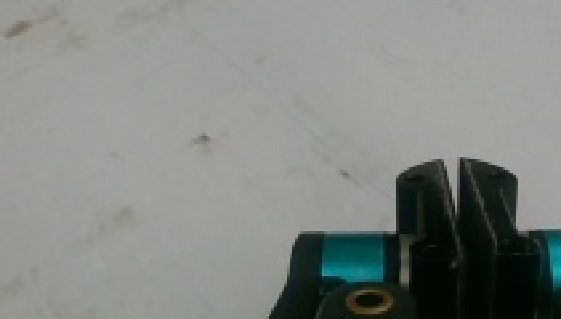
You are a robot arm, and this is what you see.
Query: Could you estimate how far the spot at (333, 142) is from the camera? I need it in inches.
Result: Approximately 10.7 in.
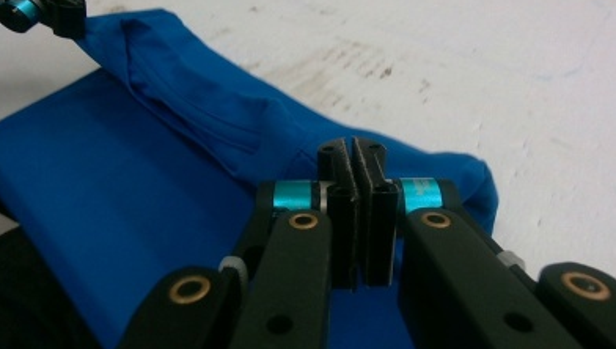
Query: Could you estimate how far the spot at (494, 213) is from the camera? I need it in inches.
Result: Approximately 6.7 in.
